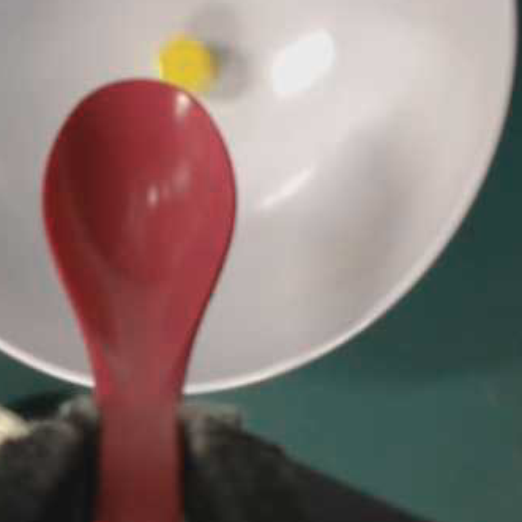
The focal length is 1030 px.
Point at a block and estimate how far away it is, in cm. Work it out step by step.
Position in the image: (185, 62)
Opposite edges: (160, 50), (216, 75)
Size in the image = √((216 - 160)² + (75 - 50)²) = 61 px
Real size ≈ 1.7 cm
Depth = focal length × real size / size in the image = 1030 × 1.7 / 61 = 28.7 cm
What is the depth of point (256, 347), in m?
0.243
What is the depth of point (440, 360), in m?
0.286
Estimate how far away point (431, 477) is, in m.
0.292
